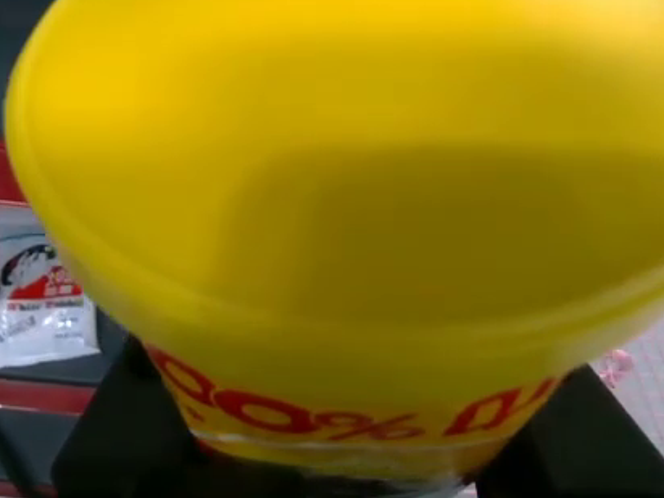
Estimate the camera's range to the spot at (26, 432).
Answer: Looks like 93.2 centimeters.
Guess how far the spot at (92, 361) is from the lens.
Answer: 62.4 centimeters or so.
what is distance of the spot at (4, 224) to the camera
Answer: Maybe 65.6 centimeters.
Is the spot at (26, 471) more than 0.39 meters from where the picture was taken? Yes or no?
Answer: Yes.
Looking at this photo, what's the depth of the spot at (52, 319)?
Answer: That's 62.2 centimeters.
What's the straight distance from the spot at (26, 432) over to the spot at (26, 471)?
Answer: I'd say 6.7 centimeters.
